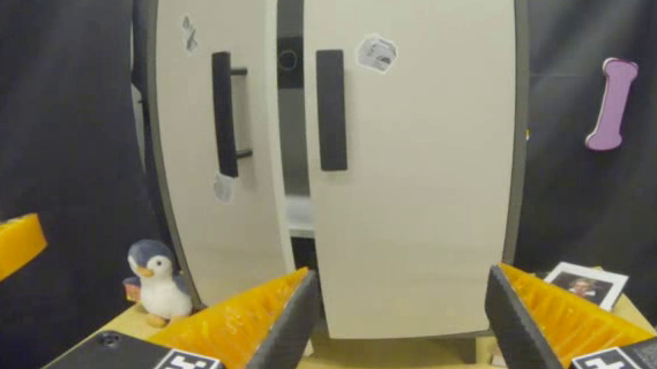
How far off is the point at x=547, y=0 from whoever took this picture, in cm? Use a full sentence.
In camera coordinates, the point at x=547, y=0 has a depth of 64.8 cm.
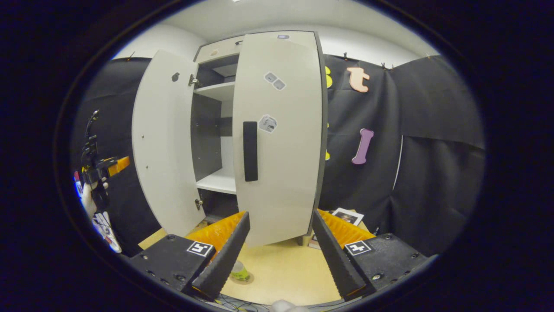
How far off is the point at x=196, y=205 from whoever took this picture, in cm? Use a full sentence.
In camera coordinates, the point at x=196, y=205 has a depth of 47.0 cm.
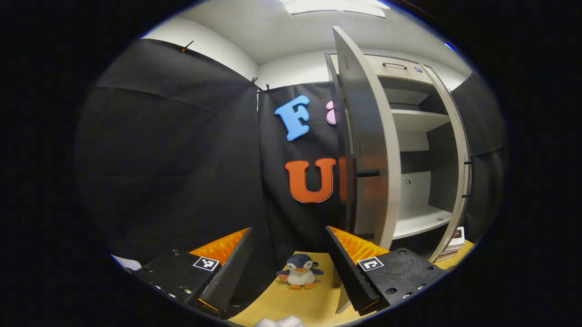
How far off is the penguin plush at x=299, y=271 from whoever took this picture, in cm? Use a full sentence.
In camera coordinates, the penguin plush at x=299, y=271 has a depth of 43.8 cm.
